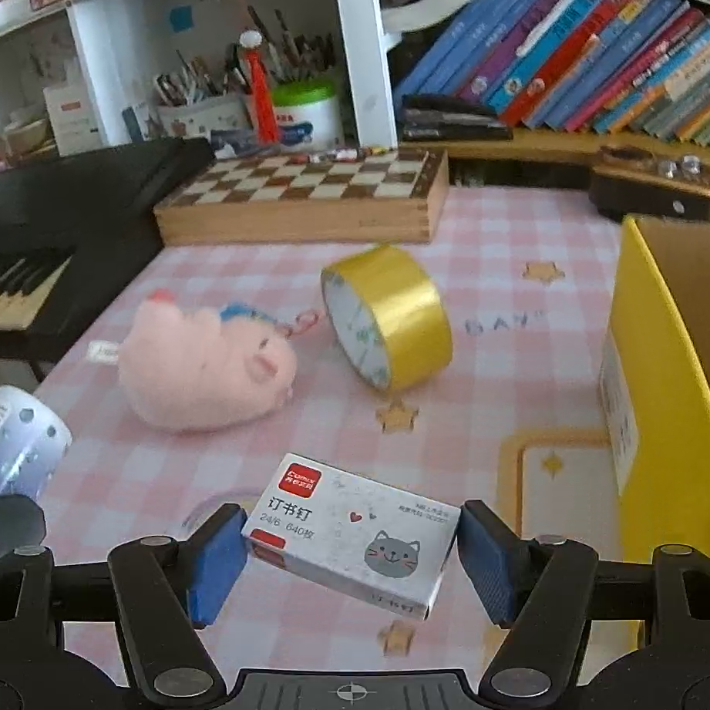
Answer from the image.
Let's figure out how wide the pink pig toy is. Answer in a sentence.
The pink pig toy measures 7.2 cm across.
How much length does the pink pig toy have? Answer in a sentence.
Based on the photo, the length of the pink pig toy is estimated at 10.8 cm.
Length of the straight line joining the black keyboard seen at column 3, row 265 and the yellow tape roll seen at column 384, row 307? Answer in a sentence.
Going straight from the black keyboard seen at column 3, row 265 to the yellow tape roll seen at column 384, row 307 covers 52.4 cm.
